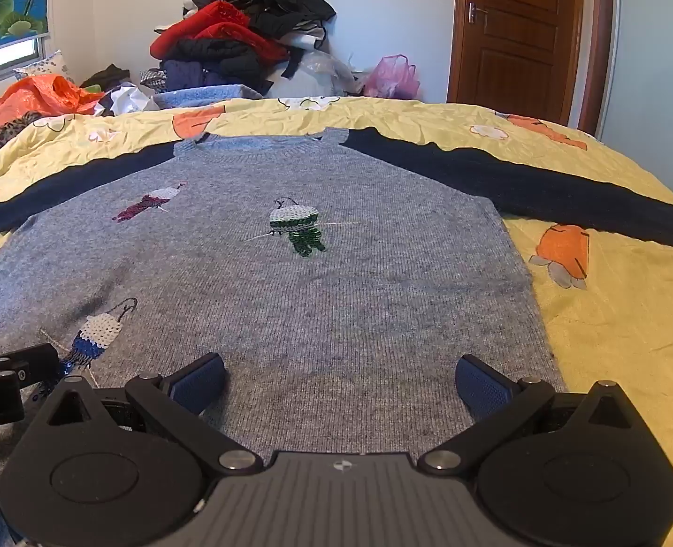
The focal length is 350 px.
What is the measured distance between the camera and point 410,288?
183 mm

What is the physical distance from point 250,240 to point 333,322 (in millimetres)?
89

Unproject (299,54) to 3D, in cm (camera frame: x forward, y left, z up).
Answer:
(157.7, 20.0, 115.5)

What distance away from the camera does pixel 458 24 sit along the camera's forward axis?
1656 mm

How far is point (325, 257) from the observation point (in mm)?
204

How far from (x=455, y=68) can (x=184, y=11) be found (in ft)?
5.597

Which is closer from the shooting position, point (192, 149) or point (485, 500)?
point (485, 500)

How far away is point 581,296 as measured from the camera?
17.5 centimetres

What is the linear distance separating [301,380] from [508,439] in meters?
0.094

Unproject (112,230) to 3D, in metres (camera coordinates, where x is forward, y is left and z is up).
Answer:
(0.238, 0.180, 0.035)

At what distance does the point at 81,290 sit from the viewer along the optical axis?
17.8 centimetres

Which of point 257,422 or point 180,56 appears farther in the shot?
point 180,56

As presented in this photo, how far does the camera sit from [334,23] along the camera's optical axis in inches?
70.13

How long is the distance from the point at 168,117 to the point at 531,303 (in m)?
0.600

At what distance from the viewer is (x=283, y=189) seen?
0.279 m

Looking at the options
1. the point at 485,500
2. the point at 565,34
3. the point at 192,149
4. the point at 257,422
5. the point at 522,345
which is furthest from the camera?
the point at 565,34

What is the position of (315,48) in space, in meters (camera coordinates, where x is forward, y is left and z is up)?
(1.586, 0.115, 1.205)

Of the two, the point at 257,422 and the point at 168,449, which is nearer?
the point at 168,449

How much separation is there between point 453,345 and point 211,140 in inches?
14.86

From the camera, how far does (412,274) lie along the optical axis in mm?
191

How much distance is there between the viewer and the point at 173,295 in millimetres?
176

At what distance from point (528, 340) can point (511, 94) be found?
2360 millimetres

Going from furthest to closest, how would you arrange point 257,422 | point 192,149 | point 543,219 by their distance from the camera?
point 192,149 → point 543,219 → point 257,422
